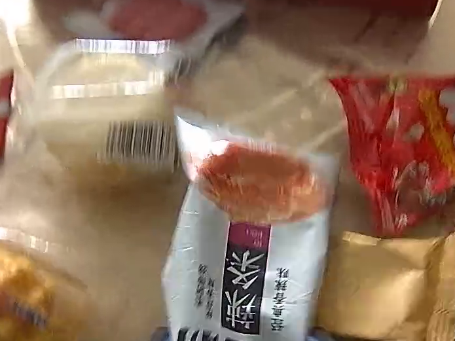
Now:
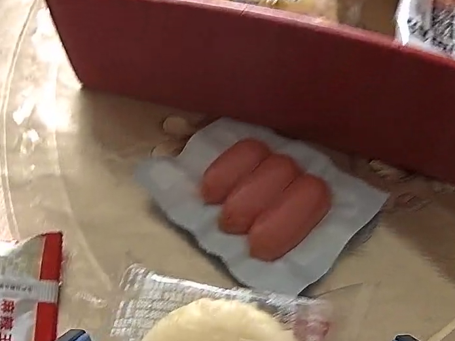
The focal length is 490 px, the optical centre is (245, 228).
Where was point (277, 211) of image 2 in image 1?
[162, 26]
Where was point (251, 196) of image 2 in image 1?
[144, 21]
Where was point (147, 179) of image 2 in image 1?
[74, 27]
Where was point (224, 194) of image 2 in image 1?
[125, 24]
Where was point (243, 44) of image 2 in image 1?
out of view
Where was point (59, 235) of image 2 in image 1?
[11, 75]
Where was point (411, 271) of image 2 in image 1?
[270, 56]
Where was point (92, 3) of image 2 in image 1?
out of view
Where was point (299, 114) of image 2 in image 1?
out of view
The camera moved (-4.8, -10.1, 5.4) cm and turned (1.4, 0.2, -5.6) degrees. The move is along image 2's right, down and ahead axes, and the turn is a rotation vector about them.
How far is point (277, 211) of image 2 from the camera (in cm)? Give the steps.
Match in image 1: (162, 26)
Lens distortion: too large to triangulate
Depth by eye ≈ 19.6 cm
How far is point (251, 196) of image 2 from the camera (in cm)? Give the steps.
Match in image 1: (144, 21)
Lens distortion: too large to triangulate
Depth by eye ≈ 20.0 cm
